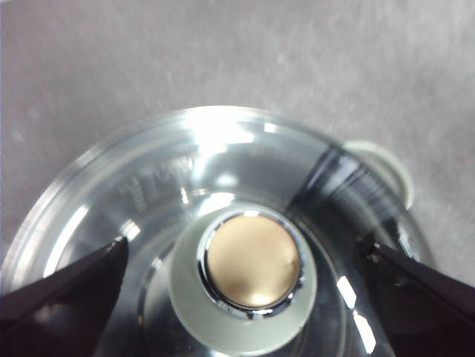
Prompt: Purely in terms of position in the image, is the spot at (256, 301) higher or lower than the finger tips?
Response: lower

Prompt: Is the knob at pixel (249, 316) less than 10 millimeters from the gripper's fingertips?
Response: no

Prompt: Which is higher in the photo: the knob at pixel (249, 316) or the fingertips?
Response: the fingertips

